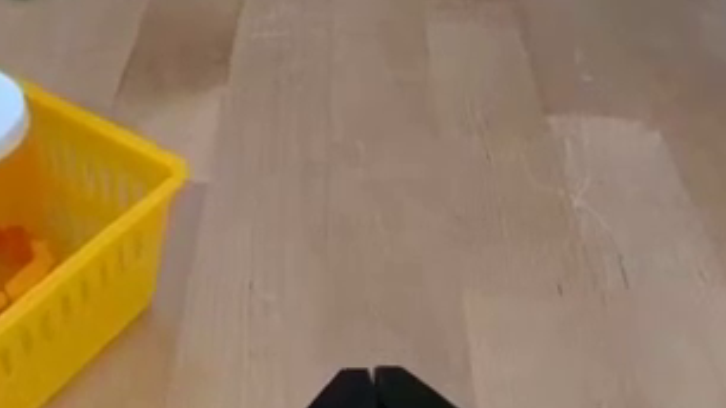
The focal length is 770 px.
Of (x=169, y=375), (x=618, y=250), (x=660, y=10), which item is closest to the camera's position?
(x=169, y=375)

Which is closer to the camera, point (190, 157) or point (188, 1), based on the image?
point (190, 157)

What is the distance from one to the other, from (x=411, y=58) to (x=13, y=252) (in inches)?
8.20

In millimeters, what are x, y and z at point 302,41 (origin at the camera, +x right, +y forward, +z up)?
(-30, 378, 78)

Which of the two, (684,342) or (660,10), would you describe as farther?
(660,10)

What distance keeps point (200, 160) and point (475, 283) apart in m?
0.118

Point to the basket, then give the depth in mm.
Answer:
[24, 349], 184 mm

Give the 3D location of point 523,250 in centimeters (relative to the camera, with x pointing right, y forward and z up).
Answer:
(5.7, 28.5, -1.7)

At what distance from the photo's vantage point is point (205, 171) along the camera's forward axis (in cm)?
30.1

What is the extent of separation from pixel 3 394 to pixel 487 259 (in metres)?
0.168

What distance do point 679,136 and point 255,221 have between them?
18.8 cm

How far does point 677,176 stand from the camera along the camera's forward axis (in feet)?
1.068

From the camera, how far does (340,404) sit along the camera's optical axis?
90mm

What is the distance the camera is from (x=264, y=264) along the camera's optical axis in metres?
0.267

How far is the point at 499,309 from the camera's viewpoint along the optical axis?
263 millimetres

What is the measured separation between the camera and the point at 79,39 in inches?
14.29

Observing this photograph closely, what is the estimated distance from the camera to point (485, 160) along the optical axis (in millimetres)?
322

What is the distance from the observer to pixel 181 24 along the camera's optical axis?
0.380m
